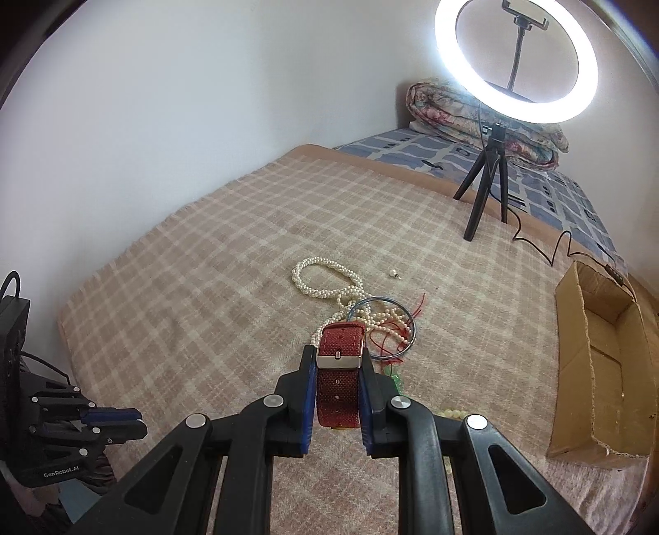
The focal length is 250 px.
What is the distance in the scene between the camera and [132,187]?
33.3cm

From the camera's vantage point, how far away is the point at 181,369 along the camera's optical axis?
0.716 ft

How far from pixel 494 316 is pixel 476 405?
115 mm

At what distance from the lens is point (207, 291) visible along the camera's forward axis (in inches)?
11.35

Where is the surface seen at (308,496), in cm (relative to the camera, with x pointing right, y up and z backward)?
(-1.7, -16.0, -14.3)

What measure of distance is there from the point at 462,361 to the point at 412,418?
182 mm

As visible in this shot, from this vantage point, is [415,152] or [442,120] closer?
[415,152]

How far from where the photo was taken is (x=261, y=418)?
6.8 centimetres

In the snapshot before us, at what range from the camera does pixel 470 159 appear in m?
0.70

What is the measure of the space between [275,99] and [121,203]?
1.371 ft

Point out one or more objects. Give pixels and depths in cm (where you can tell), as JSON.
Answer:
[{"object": "red watch", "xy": [340, 371], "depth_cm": 10.0}, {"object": "cardboard box", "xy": [610, 371]}]

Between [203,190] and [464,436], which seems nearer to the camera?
[464,436]

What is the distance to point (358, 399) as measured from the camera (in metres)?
0.10

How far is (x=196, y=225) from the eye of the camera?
1.282 ft

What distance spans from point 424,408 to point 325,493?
14.1cm

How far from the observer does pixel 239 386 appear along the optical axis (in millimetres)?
209

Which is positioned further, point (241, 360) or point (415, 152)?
point (415, 152)

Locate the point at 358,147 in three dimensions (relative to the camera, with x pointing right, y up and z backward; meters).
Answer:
(0.086, 0.453, -0.739)
